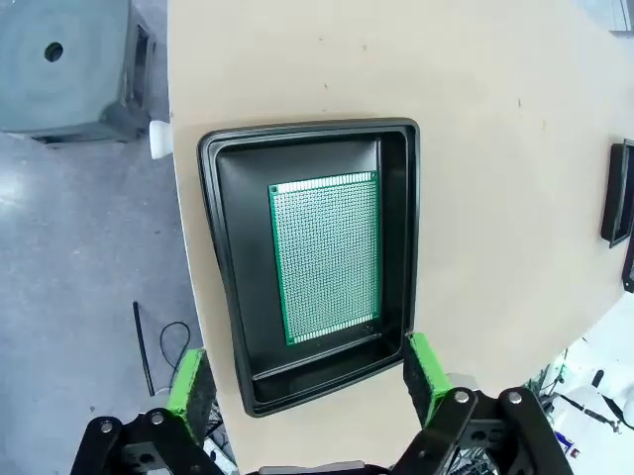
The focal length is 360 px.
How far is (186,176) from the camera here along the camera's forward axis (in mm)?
197

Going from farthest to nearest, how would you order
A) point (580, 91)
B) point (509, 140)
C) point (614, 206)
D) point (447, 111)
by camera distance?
point (614, 206), point (580, 91), point (509, 140), point (447, 111)

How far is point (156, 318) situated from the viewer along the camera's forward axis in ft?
3.493

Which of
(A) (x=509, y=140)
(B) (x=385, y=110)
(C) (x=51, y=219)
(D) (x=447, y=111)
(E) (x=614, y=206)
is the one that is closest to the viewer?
(B) (x=385, y=110)

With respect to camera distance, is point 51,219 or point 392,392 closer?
point 392,392

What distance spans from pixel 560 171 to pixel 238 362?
1.366 ft

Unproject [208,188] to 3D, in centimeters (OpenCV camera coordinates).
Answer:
(-5.4, -2.7, 17.3)

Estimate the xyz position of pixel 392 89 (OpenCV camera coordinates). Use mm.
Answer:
(55, -109, 237)

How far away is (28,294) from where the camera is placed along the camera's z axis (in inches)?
33.71

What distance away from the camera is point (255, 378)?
0.248 meters

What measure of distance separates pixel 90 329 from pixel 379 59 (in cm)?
115.0

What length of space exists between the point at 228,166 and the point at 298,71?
0.074 m

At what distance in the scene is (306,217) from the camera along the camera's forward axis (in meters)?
0.234

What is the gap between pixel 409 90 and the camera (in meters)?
0.243

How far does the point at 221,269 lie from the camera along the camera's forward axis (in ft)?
0.622

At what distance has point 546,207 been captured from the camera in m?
0.368

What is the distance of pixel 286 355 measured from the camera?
0.850 ft

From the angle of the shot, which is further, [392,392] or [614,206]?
[614,206]

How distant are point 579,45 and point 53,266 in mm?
1316

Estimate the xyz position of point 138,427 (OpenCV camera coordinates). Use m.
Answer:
(-0.055, 0.058, 0.091)

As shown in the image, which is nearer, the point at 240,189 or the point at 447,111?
the point at 240,189

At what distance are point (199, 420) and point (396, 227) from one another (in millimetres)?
181

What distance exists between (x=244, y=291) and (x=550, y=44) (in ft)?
1.375
